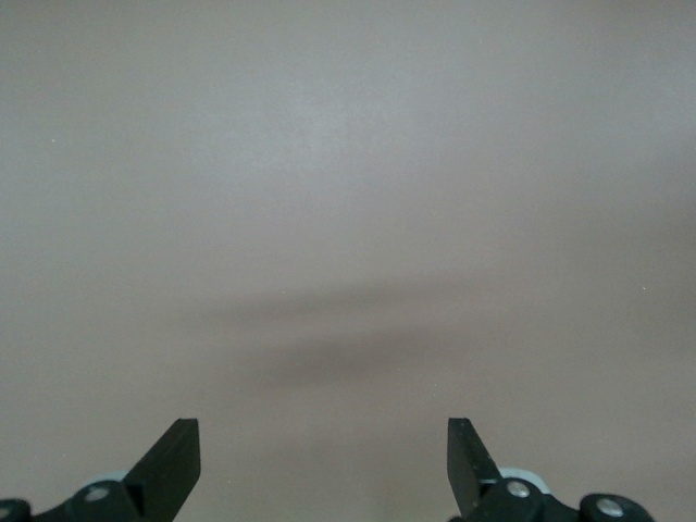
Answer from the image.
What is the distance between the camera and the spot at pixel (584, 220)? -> Approximately 592mm
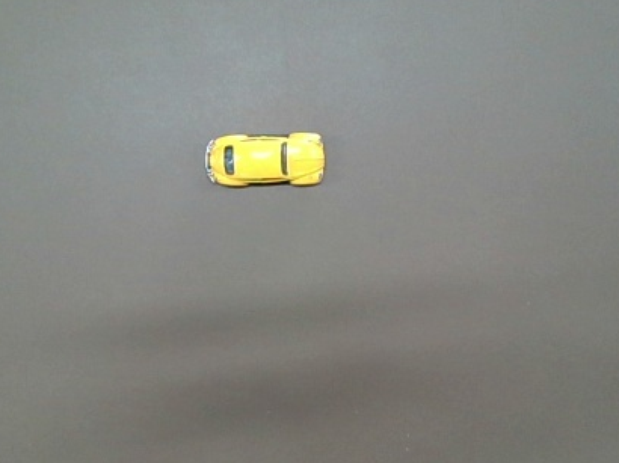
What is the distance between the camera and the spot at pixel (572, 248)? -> Approximately 594mm
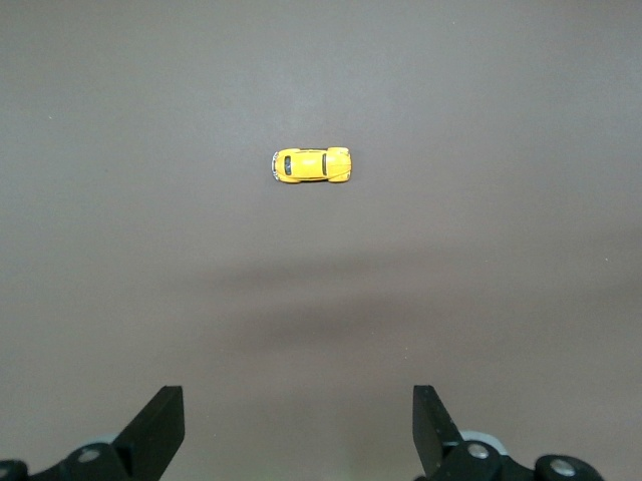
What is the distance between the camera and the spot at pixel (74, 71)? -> Approximately 522mm
